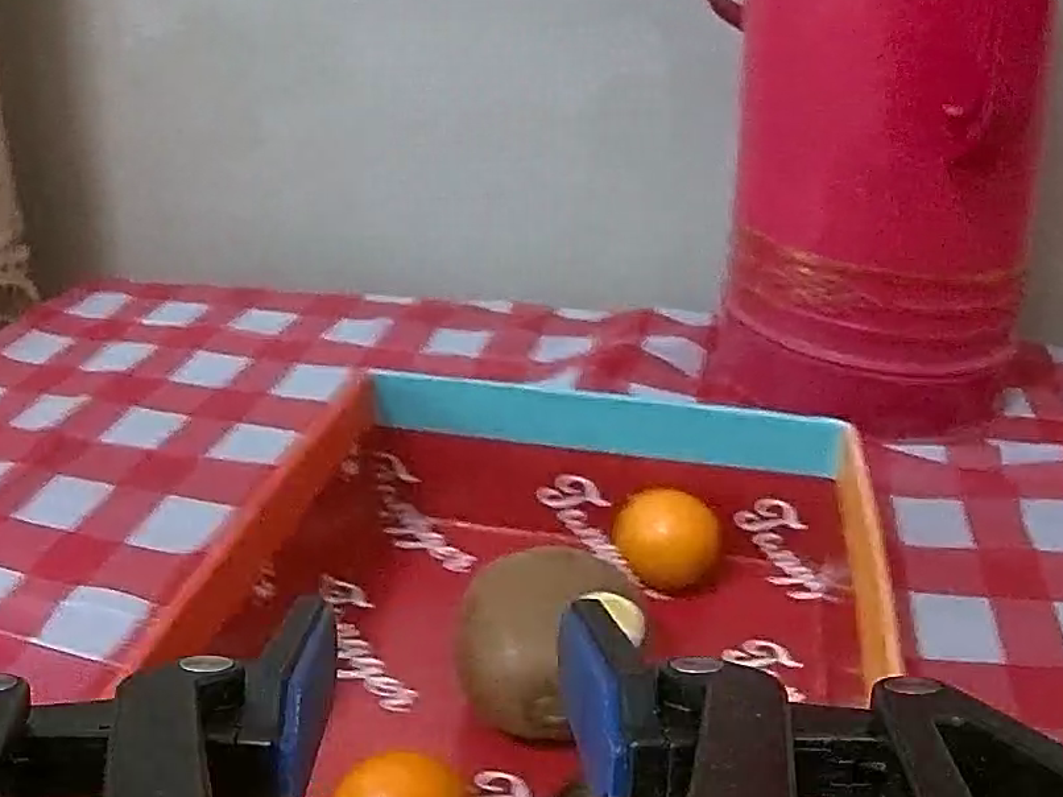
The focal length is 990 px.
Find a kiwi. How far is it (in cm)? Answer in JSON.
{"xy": [518, 595], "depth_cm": 25.6}
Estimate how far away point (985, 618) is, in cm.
29.4
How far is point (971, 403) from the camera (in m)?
0.395
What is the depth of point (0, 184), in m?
0.592
